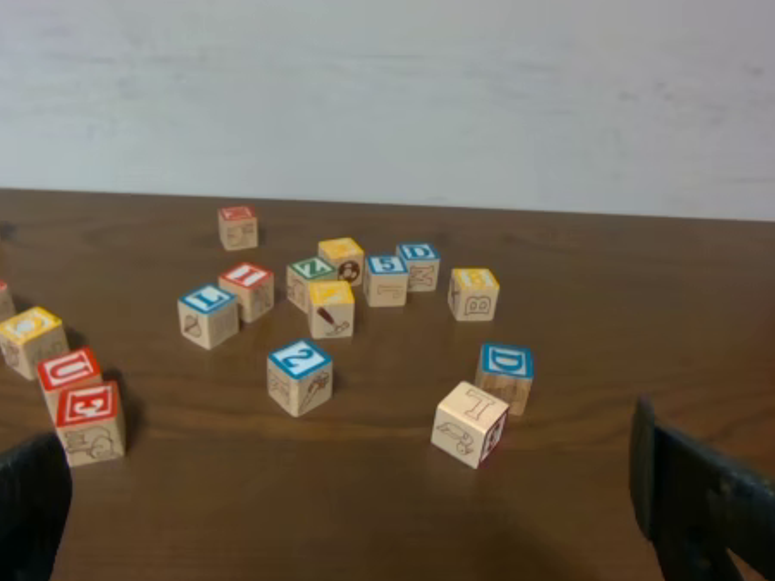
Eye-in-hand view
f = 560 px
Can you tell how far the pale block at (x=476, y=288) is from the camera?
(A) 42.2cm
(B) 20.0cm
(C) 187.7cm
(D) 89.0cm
A
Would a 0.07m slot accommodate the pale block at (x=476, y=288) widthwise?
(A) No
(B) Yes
B
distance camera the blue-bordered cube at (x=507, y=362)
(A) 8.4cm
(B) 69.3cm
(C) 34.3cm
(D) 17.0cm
C
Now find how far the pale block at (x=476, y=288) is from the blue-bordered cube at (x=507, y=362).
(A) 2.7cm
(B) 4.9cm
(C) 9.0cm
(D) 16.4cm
C
